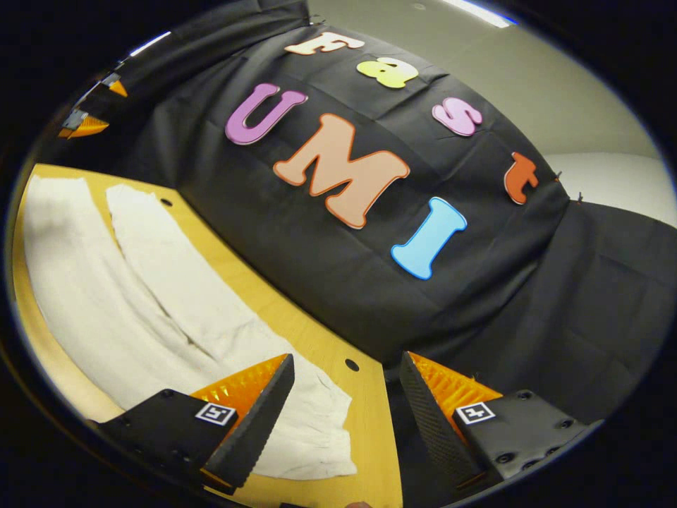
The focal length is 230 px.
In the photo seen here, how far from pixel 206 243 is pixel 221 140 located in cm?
43.5

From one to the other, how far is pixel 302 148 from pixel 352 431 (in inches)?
34.77

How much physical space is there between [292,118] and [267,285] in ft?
2.20

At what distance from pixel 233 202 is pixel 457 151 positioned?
0.84 metres

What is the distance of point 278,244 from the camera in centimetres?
76.4

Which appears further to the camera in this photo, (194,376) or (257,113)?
(257,113)

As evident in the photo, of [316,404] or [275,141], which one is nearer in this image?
[316,404]

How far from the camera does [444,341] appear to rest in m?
0.74

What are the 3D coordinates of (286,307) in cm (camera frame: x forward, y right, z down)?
(71.3, -17.1, 19.7)

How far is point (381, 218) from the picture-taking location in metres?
0.74

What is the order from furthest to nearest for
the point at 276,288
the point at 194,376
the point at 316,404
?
the point at 276,288, the point at 316,404, the point at 194,376

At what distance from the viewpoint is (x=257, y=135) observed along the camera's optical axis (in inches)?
26.03

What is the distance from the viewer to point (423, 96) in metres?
0.62

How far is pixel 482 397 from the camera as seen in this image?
71 millimetres

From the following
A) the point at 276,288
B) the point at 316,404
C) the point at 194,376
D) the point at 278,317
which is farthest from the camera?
the point at 276,288

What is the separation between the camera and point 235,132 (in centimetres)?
65.0

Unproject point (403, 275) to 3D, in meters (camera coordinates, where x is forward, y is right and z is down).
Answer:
(0.730, 0.215, 0.081)

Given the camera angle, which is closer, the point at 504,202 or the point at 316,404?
the point at 316,404

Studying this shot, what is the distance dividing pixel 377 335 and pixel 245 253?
0.58 m

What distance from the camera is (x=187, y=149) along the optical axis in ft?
2.16

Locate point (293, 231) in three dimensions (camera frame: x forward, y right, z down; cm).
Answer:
(75.3, -15.4, -8.5)

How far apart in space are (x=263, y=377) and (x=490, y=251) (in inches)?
34.95

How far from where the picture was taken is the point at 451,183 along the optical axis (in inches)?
27.89
